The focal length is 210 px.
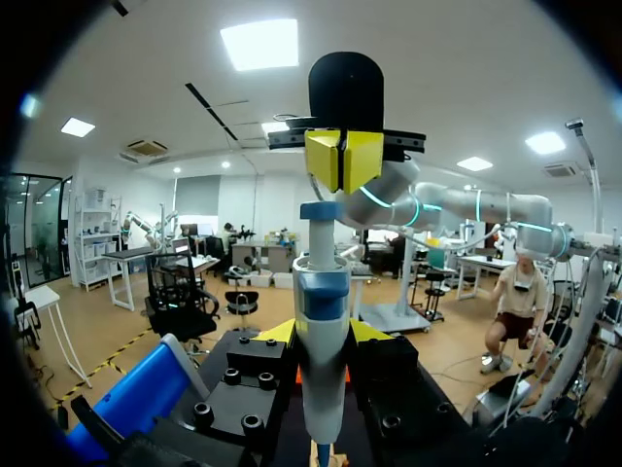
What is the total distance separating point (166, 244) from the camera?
7.502ft

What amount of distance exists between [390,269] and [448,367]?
11.939 feet

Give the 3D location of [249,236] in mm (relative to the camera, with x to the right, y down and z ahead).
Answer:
(-1629, -139, 4565)

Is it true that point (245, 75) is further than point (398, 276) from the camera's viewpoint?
No

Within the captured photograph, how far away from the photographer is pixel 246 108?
2062 mm

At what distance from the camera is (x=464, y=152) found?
2.76 meters

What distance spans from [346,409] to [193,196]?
20.376 ft

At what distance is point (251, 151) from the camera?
11.410ft

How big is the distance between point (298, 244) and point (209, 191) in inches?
117.31

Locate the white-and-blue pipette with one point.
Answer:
(323,388)

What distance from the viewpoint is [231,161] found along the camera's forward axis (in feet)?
12.77

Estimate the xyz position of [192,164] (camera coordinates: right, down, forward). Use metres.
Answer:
(-2.904, -1.784, 3.822)

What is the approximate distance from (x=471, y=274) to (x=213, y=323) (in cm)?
524.9

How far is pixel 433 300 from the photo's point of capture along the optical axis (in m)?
2.71

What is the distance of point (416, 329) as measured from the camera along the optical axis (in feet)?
7.11

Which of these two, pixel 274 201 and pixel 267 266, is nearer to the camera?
pixel 267 266

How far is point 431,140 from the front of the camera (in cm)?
266.7

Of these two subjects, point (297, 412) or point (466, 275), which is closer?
point (297, 412)
